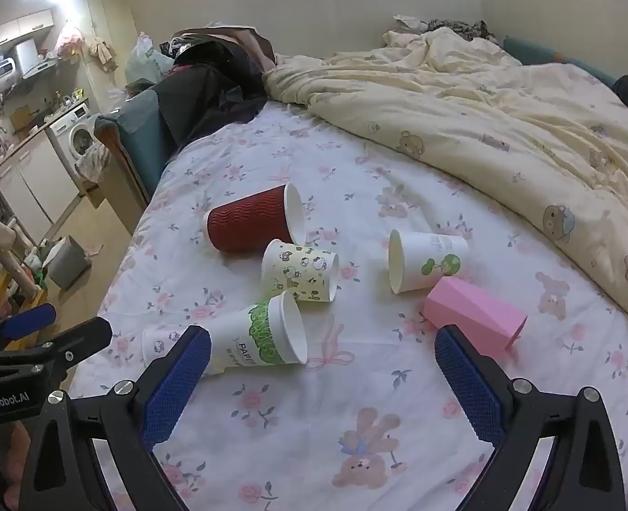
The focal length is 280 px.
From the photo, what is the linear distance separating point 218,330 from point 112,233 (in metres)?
1.60

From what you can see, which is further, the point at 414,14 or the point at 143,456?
the point at 414,14

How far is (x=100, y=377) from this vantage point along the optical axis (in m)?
0.26

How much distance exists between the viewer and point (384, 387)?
0.24 meters

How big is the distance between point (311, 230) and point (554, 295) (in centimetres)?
33.7

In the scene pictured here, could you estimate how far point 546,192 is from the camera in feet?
0.91

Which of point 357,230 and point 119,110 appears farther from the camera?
point 119,110

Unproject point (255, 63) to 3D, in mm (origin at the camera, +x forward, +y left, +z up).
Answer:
(984, 259, 816)

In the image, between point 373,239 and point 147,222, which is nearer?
point 373,239

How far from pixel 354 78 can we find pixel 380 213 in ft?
1.60

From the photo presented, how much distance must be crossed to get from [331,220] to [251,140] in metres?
0.36

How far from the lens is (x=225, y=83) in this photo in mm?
914

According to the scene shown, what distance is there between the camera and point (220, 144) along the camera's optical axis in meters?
0.63

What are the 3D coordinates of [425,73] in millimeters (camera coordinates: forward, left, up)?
(679, -336, 554)

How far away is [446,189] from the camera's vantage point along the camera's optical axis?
0.39 m

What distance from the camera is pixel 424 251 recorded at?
268 mm

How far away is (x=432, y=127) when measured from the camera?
419 millimetres
